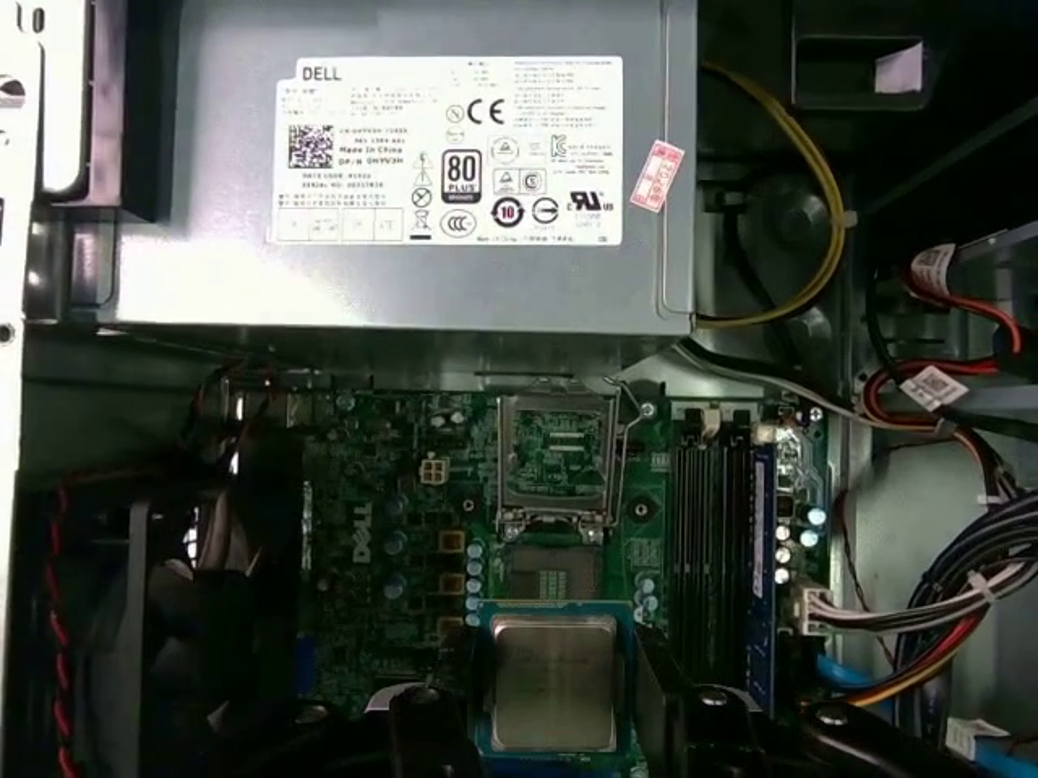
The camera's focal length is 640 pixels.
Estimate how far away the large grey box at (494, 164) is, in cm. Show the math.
Physical size ≈ 11.7 cm
Endpoints: (173, 158), (694, 168)
Apparent size = sqrt((694 - 173)^2 + (168 - 158)^2) = 521 px
Depth = focal length * physical size / apparent size = 640 * 11.7 / 521 = 14.4 cm
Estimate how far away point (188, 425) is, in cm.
20.1
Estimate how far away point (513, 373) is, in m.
0.283
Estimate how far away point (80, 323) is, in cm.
14.2
